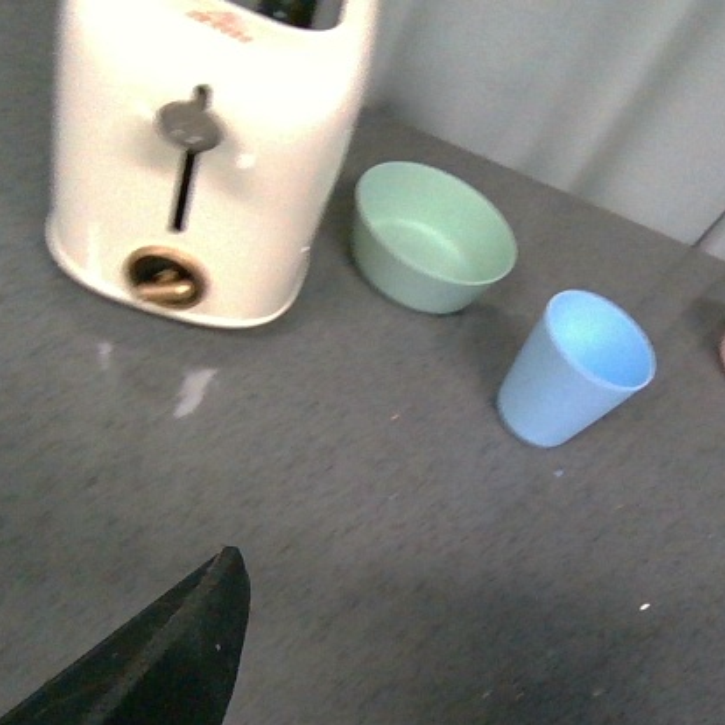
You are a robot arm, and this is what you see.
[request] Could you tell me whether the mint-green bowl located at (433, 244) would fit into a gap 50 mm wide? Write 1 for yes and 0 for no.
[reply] 0
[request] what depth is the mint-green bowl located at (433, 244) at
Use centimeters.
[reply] The depth is 52.4 cm.
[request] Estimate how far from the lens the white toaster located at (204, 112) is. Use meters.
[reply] The white toaster located at (204, 112) sits about 0.265 m away.
